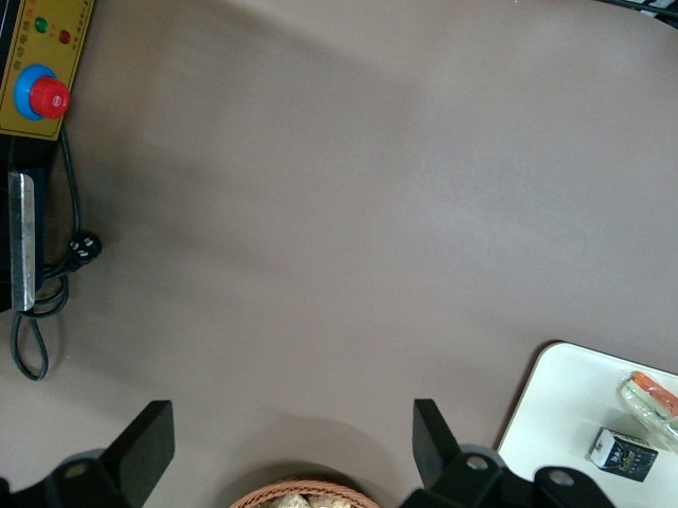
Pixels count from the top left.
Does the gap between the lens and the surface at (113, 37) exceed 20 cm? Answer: Yes
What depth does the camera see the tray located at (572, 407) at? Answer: 54.8 cm
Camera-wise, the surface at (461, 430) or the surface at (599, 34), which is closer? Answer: The surface at (599, 34)
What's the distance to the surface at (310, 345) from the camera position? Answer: 54.9 cm
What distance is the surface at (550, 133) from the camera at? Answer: 49.5 cm
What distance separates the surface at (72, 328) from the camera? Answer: 56.0 cm
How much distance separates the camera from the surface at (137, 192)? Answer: 51.9 cm
